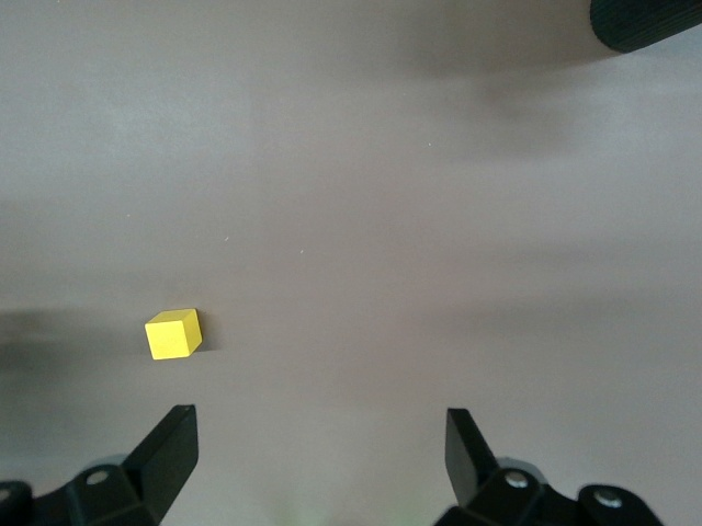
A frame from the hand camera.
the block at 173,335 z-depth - 532 mm
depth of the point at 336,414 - 611 mm
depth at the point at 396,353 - 586 mm
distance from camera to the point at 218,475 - 639 mm
